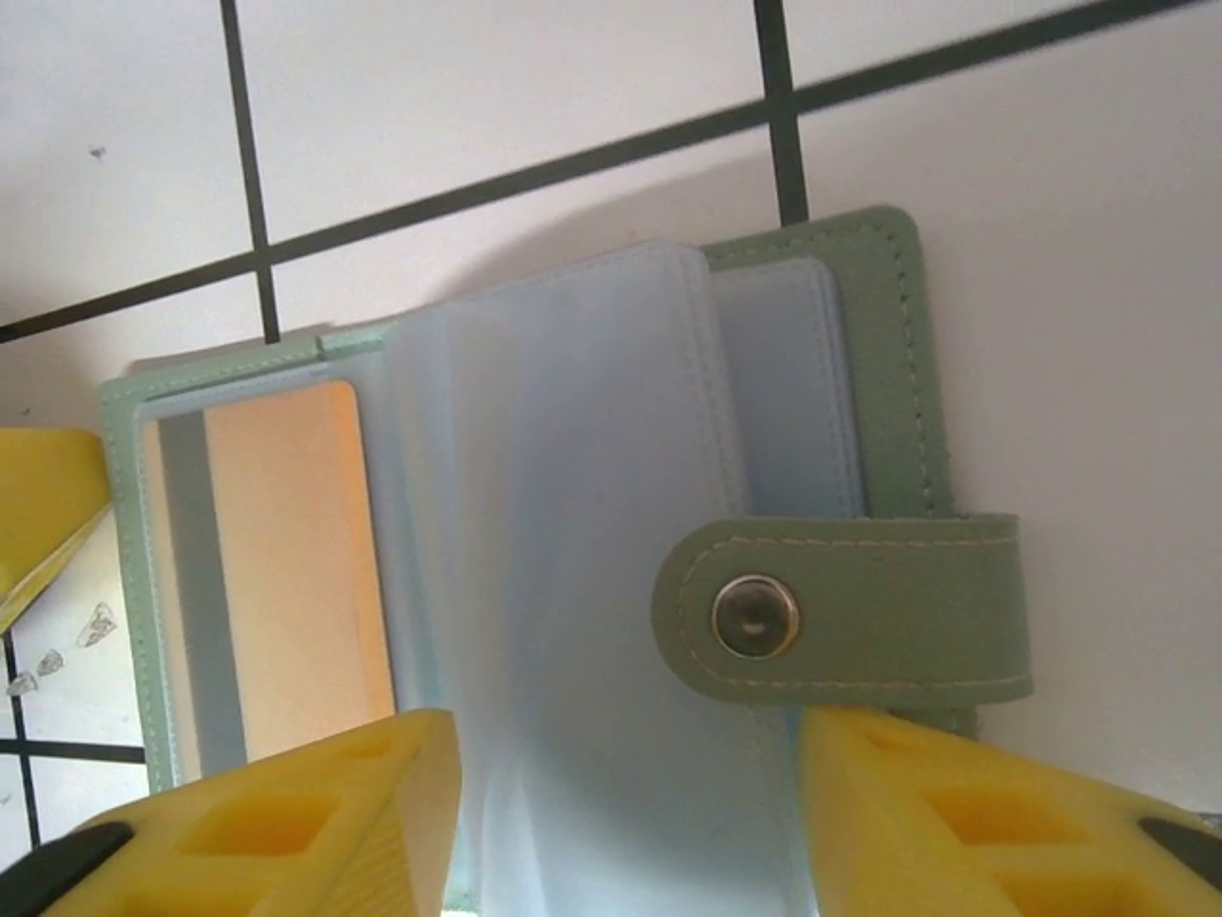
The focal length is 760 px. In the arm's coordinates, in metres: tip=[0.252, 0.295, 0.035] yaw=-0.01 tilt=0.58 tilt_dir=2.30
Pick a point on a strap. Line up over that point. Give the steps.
Strap: pixel (898, 612)
Where the gripper would land: (671, 703)
Offset right in the picture: about 0.032 m
Offset up in the picture: about 0.016 m
Picture right, in the arm's axes = (cos(yaw), sin(yaw)) = (cos(-0.01), sin(-0.01)) = (1.000, -0.010)
Picture up, in the arm's axes = (-sin(yaw), cos(yaw)) = (0.010, 1.000)
Move = offset right * picture right + offset up * picture up = 0.032 * (1.000, -0.010) + 0.016 * (0.010, 1.000) = (0.032, 0.016) m
Goal = tip + move = (0.252, 0.295) + (0.032, 0.016) = (0.284, 0.311) m
Distance to move = sqrt(0.032^2 + 0.016^2) = 0.036 m
Lined up to begin with (within 0.02 m)? 0.036 >= 0.02, so no
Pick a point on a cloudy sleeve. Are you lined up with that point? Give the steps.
Cloudy sleeve: pixel (552, 535)
Where the gripper would land: (671, 703)
Offset right in the picture: about -0.018 m
Offset up in the picture: about 0.023 m
Picture right, in the arm's axes = (cos(yaw), sin(yaw)) = (cos(-0.01), sin(-0.01)) = (1.000, -0.010)
Picture up, in the arm's axes = (-sin(yaw), cos(yaw)) = (0.010, 1.000)
Move = offset right * picture right + offset up * picture up = -0.018 * (1.000, -0.010) + 0.023 * (0.010, 1.000) = (-0.018, 0.023) m
Goal = tip + move = (0.252, 0.295) + (-0.018, 0.023) = (0.234, 0.318) m
Distance to move = sqrt((-0.018)^2 + 0.023^2) = 0.029 m
Lined up (within 0.02 m)? 0.029 >= 0.02, so no
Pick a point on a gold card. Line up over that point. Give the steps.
Gold card: pixel (289, 574)
Where the gripper would land: (671, 703)
Offset right in the picture: about -0.072 m
Offset up in the picture: about 0.014 m
Picture right, in the arm's axes = (cos(yaw), sin(yaw)) = (cos(-0.01), sin(-0.01)) = (1.000, -0.010)
Picture up, in the arm's axes = (-sin(yaw), cos(yaw)) = (0.010, 1.000)
Move = offset right * picture right + offset up * picture up = -0.072 * (1.000, -0.010) + 0.014 * (0.010, 1.000) = (-0.072, 0.015) m
Goal = tip + move = (0.252, 0.295) + (-0.072, 0.015) = (0.180, 0.310) m
Distance to move = sqrt((-0.072)^2 + 0.015^2) = 0.074 m
Lined up to begin with (within 0.02 m)? 0.074 >= 0.02, so no
